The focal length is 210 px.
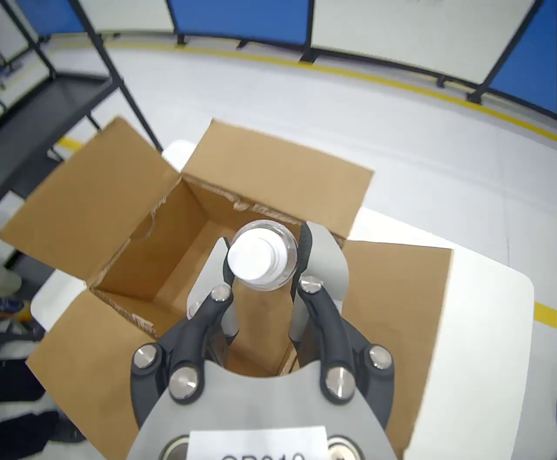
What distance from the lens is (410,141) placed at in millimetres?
1466

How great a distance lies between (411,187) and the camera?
129.0cm

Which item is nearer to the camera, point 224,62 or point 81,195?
point 81,195

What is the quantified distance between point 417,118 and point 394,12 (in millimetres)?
835

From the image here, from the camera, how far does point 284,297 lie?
41.7 centimetres

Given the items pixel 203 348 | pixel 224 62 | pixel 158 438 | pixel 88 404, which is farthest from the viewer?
pixel 224 62

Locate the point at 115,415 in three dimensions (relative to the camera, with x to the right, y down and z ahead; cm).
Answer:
(-17.1, 20.3, 21.5)

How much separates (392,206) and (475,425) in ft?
3.59

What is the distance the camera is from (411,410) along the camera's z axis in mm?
173

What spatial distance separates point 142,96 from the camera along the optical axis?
71.31 inches

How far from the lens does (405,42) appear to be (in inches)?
62.01

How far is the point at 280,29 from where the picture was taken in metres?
1.88

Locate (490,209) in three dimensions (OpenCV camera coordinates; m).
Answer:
(1.327, -0.118, 1.197)

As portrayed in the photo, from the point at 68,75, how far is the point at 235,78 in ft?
5.30

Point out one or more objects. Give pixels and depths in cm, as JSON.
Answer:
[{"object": "bottle", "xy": [254, 258], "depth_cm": 9.7}, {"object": "box", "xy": [143, 245], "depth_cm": 36.0}]

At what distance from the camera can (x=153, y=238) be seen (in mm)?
374

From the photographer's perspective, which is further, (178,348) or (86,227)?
(86,227)

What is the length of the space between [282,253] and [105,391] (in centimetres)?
28.9
